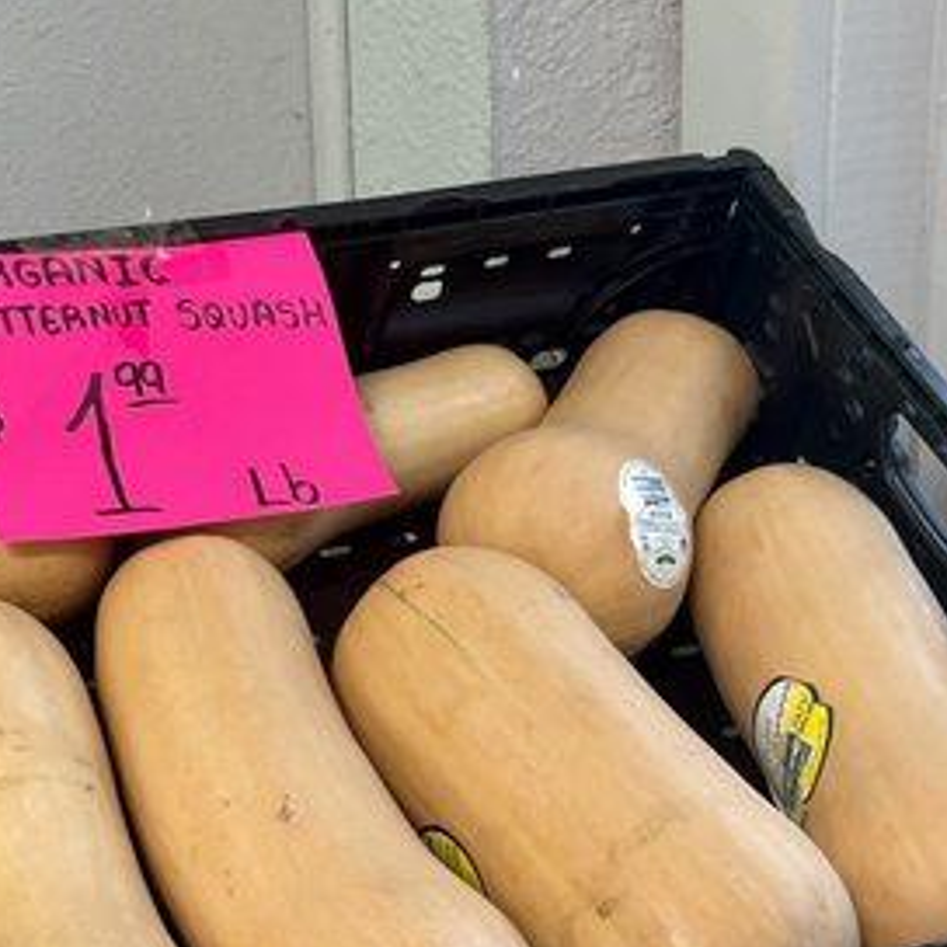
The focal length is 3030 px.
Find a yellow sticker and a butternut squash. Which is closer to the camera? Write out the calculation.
Yellow sticker: pixel (792, 743), depth ≈ 107.9 cm
Butternut squash: pixel (19, 920), depth ≈ 95.5 cm
Depths: 95.5 < 107.9
Closer: butternut squash
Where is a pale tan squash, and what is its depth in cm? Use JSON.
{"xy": [297, 851], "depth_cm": 98.7}
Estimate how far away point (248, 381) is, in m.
1.15
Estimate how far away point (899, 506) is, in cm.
116.4
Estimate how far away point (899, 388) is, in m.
1.14
